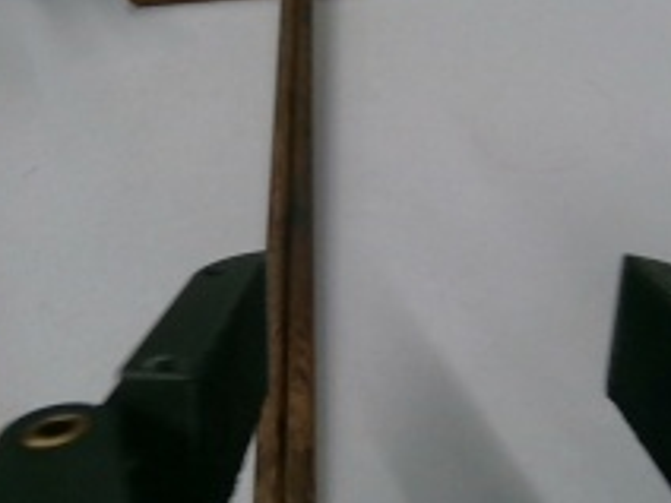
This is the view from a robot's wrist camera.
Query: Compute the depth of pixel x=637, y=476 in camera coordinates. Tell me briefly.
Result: Close to 130 millimeters.
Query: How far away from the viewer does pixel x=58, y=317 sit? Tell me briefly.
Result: Maybe 190 millimeters.
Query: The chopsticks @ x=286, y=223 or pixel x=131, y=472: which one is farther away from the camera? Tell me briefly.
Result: The farther one is the chopsticks @ x=286, y=223.
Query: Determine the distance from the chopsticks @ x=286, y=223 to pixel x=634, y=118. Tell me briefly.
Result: Somewhere around 98 millimeters.
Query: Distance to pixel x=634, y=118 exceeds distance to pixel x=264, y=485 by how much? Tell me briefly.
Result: 40 millimeters more distance.
